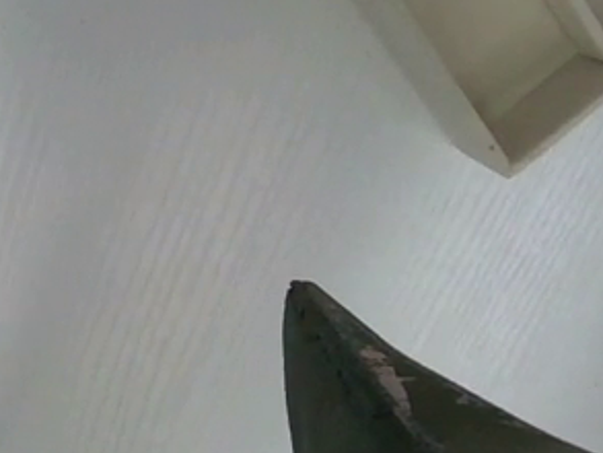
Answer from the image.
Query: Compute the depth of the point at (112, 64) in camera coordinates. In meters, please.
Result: 0.252 meters
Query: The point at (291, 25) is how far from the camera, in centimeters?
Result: 26.5 centimeters
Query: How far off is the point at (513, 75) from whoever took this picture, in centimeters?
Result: 28.7 centimeters
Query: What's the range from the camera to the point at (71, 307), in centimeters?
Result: 27.6 centimeters
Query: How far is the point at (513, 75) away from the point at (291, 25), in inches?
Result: 2.8 inches
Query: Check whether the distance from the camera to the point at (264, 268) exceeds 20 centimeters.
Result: yes
